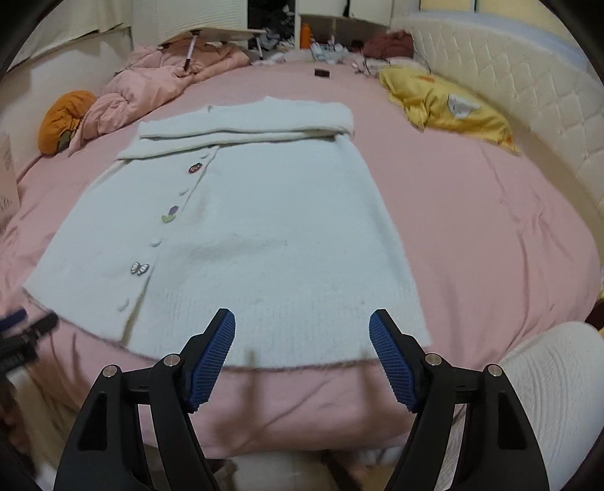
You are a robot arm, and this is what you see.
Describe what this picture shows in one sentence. A gripper with two black fingers and blue pads is in front of a pale buttoned knit garment laid out on a pink-covered bed, with a yellow cloth and other items farther back.
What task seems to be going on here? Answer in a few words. Folding a cardigan
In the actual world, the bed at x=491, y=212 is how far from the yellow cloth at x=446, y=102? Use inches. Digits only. 13.7
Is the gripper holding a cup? No, there is nothing between the gripper's fingers.
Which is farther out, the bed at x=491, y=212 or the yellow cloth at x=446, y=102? yellow cloth
